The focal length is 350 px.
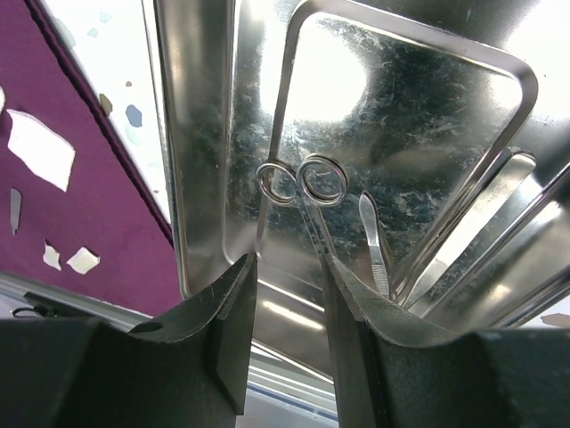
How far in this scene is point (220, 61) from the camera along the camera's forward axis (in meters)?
0.153

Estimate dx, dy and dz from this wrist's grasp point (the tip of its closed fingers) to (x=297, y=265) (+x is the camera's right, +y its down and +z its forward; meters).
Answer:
(0.005, 0.013, 0.086)

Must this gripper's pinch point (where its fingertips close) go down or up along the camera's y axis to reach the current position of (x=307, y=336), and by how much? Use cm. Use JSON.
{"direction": "down", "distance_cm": 6.7}

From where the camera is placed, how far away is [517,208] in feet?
0.484

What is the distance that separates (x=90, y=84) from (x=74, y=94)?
1.7 cm

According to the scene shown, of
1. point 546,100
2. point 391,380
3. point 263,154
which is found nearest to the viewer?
point 391,380

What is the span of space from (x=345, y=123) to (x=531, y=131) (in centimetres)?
7.0

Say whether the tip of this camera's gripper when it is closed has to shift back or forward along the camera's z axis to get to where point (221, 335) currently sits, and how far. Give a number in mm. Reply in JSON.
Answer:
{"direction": "back", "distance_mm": 74}

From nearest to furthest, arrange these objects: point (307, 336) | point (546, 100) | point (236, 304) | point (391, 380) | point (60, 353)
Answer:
point (60, 353), point (391, 380), point (236, 304), point (546, 100), point (307, 336)

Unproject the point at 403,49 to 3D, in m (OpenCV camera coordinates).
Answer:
(0.040, -0.061, 0.125)

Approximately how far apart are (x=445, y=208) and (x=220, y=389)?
128 millimetres

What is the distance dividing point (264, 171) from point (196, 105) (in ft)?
0.168

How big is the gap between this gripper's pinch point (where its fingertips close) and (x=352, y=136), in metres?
0.062

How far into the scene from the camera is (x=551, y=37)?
4.23 inches

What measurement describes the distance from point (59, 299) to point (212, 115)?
0.503 m

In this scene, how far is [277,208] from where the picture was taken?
0.206 meters

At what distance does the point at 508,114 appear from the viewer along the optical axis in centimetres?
12.6

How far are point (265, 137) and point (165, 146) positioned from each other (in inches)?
2.06

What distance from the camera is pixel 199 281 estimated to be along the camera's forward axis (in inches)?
9.49

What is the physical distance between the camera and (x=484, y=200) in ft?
0.495

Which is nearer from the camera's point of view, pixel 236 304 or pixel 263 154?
pixel 236 304

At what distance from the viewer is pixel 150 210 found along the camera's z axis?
0.264 metres

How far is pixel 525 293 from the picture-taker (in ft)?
0.422

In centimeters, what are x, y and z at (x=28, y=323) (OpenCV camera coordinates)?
(-2.6, 1.0, 3.4)

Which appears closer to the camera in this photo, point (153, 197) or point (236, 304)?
point (236, 304)

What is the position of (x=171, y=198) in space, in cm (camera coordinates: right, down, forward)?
(-5.7, -1.0, 16.5)

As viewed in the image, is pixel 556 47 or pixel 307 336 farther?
pixel 307 336
